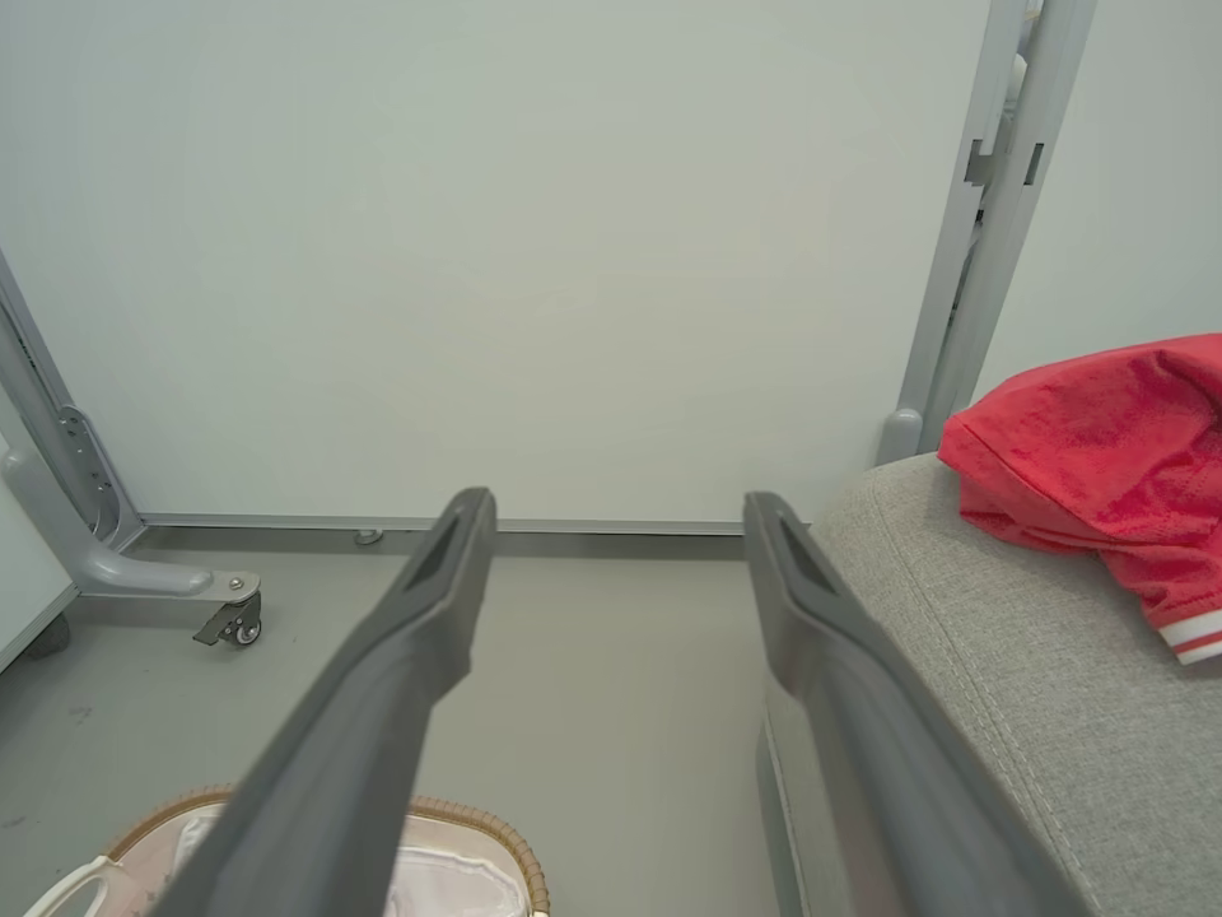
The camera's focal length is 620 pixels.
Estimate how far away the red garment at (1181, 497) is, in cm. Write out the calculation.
True size: about 12.8 cm
Edges: (1163, 342), (1201, 659)
Apparent size = sqrt((1201 - 1163)^2 + (659 - 342)^2) = 319 px
Depth = focal length * true size / apparent size = 620 * 12.8 / 319 = 24.9 cm
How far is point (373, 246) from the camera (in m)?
0.62
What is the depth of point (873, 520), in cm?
38.4
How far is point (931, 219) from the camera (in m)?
0.58
